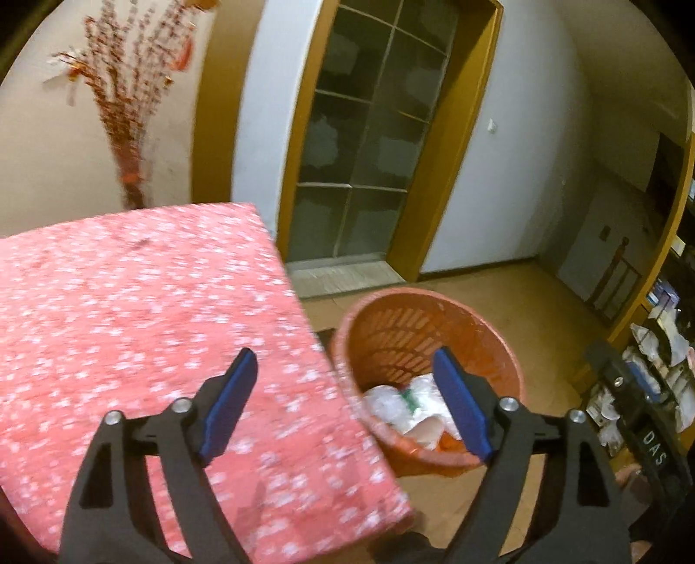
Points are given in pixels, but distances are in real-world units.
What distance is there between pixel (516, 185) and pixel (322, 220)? Pixel (516, 185) and pixel (322, 220) are 167.5 cm apart.
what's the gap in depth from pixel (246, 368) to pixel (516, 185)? In this image, pixel (516, 185) is behind pixel (246, 368) by roughly 172.1 cm.
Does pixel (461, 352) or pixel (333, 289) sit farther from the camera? Out of pixel (461, 352) and pixel (333, 289), the one further from the camera is pixel (333, 289).
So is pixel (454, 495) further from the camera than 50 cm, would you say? Yes.
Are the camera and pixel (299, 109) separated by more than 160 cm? No.
